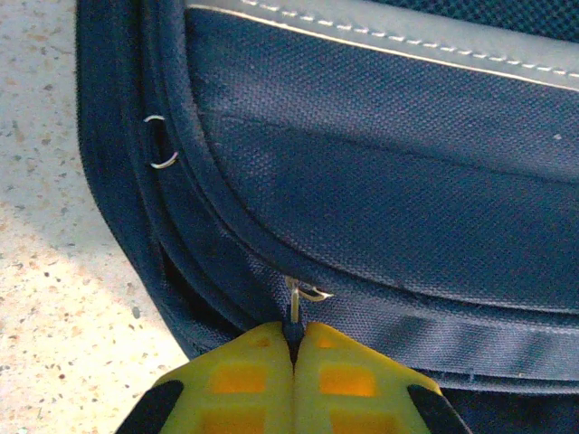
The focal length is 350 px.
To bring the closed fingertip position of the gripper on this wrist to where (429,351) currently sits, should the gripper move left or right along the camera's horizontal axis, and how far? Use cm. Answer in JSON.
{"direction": "right", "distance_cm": 4.2}

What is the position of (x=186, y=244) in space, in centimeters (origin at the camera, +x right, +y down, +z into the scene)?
(-2.8, 0.8, 9.8)

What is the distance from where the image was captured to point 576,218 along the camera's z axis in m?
0.103

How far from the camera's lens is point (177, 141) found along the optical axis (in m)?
0.087

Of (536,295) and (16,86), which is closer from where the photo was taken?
(536,295)

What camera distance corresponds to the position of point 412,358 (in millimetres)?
109

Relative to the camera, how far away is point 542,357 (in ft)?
0.374

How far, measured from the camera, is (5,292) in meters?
0.150

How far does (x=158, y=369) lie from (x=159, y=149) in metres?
0.111

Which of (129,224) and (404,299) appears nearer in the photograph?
(404,299)

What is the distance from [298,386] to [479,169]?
0.261ft

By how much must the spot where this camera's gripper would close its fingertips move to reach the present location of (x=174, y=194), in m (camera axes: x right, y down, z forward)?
(-0.033, -0.040, 0.003)

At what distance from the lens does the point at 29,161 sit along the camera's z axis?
151mm

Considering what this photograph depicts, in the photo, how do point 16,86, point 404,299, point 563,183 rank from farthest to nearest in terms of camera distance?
point 16,86 > point 563,183 > point 404,299

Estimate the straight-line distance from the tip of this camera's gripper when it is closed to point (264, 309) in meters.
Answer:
0.013

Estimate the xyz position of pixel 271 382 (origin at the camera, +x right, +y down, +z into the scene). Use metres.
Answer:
(-0.003, 0.030, 0.064)

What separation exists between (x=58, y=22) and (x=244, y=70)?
12.0 cm

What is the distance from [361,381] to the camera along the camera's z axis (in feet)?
0.215

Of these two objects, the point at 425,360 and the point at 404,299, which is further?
the point at 425,360

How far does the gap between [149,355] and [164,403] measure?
0.380 feet

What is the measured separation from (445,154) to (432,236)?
25 millimetres

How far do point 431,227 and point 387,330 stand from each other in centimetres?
3.5

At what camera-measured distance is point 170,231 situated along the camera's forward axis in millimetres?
98

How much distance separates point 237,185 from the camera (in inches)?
3.45

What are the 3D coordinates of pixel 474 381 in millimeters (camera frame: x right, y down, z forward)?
(61, 55, 116)

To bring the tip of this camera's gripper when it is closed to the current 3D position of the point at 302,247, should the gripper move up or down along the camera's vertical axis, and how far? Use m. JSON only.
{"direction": "up", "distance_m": 0.027}

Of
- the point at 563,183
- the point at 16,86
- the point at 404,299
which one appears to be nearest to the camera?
the point at 404,299
